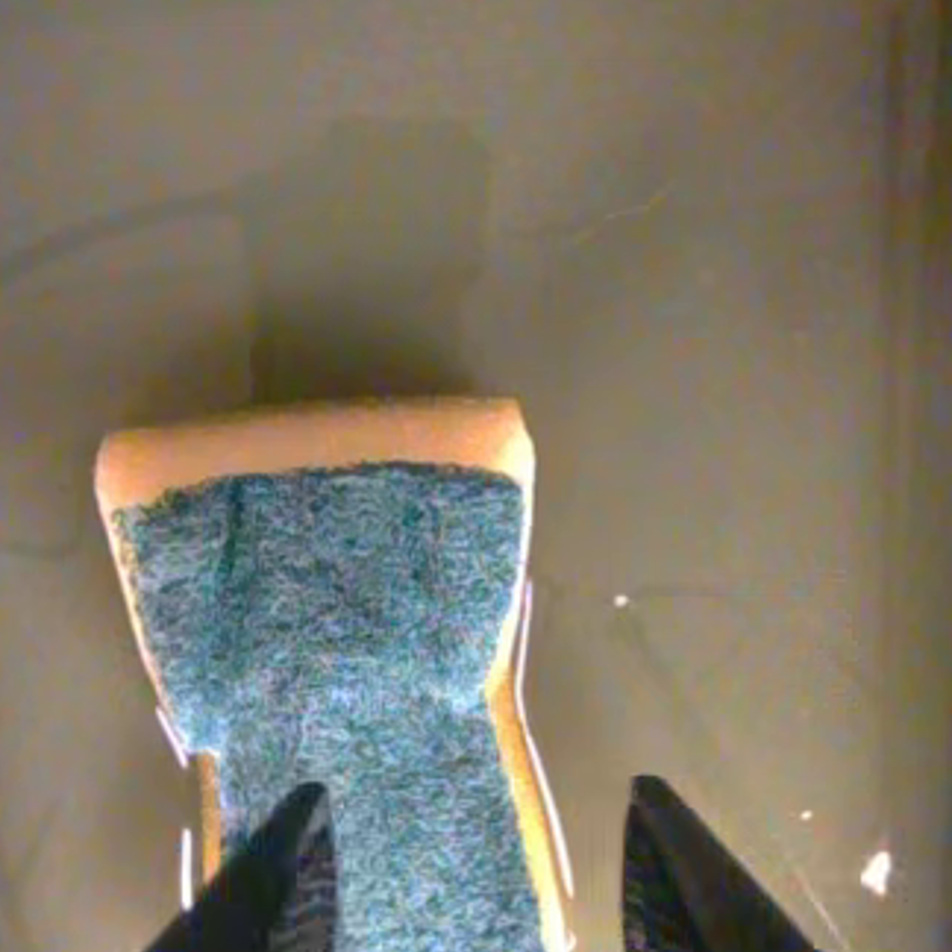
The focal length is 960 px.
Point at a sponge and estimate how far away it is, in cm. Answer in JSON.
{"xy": [342, 609], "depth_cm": 11.4}
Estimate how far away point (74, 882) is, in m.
0.150
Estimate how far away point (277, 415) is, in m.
0.124
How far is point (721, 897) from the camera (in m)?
0.069
